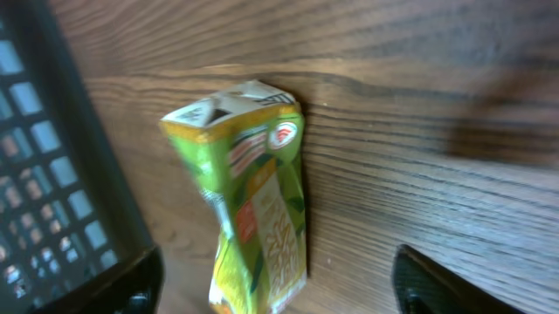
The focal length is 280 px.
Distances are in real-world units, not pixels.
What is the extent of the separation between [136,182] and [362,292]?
0.830 feet

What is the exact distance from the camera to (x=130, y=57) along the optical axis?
0.726 feet

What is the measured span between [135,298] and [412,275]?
0.257 feet

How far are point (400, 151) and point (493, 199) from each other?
38mm

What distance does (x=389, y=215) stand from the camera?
0.137 m

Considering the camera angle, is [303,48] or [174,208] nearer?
[303,48]

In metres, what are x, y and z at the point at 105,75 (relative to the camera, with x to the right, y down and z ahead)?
(-0.158, -0.074, 0.258)

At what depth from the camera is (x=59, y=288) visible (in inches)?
10.72

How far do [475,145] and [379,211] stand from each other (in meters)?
0.053

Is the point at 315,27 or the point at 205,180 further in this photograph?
the point at 315,27

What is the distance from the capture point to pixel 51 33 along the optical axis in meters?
0.284

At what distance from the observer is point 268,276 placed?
0.135m

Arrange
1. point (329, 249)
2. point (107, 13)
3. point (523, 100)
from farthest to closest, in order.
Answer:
point (107, 13)
point (329, 249)
point (523, 100)

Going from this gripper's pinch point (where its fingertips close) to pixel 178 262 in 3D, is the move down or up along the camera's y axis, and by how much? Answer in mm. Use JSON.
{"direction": "down", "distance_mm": 87}

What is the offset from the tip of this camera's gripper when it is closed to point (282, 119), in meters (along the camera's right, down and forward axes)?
(0.003, -0.050, 0.026)

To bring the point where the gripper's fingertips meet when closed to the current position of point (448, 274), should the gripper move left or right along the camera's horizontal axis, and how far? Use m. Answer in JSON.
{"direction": "right", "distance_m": 0.043}

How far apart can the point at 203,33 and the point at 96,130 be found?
0.213m

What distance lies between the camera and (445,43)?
0.098 m

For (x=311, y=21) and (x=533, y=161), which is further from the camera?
(x=311, y=21)

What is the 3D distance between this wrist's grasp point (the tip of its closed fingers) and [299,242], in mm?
68

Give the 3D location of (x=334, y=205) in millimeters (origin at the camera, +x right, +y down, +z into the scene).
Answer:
(31, 27, 155)

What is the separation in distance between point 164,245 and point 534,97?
13.56 inches

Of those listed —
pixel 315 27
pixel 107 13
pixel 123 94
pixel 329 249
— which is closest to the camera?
pixel 315 27

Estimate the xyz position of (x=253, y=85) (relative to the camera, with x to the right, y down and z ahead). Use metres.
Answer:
(-0.012, -0.035, 0.142)

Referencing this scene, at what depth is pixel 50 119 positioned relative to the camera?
272 millimetres

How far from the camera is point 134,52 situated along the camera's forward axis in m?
0.216

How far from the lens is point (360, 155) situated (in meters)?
0.134
